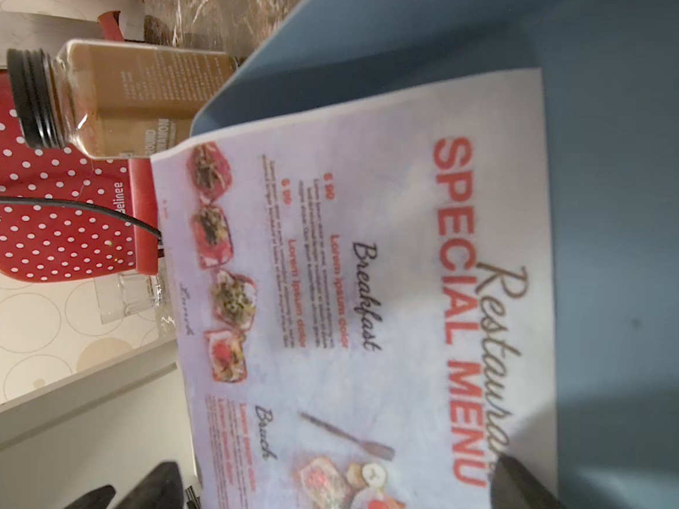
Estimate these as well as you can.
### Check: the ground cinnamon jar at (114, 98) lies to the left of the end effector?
Yes

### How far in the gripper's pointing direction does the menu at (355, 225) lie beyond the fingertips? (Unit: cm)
Counting only the direction the gripper points, the menu at (355, 225) is ahead of the jaw tips by 3.0cm.

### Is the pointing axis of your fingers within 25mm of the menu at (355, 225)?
No

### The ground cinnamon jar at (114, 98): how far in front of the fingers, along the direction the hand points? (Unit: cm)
The fingertips would come level with the ground cinnamon jar at (114, 98) after a forward move of 13.2cm.

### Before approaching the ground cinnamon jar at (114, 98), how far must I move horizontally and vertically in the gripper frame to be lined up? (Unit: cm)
The alignment correction needed for the ground cinnamon jar at (114, 98) in the tool frame is 10.6cm left and 6.8cm up.

